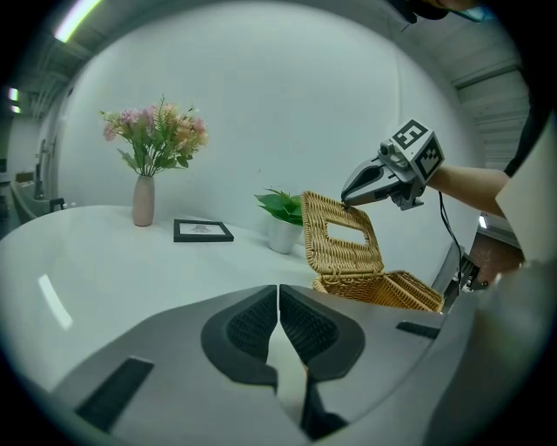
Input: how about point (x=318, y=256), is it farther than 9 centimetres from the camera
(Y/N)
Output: Y.
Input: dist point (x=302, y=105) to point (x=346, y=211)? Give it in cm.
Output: 45.5 centimetres.
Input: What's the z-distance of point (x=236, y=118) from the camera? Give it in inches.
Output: 15.8 inches.
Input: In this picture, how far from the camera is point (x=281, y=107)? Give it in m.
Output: 0.401 metres.
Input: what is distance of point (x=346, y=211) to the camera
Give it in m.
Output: 0.230 metres.
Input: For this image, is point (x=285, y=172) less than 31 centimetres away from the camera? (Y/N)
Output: N.
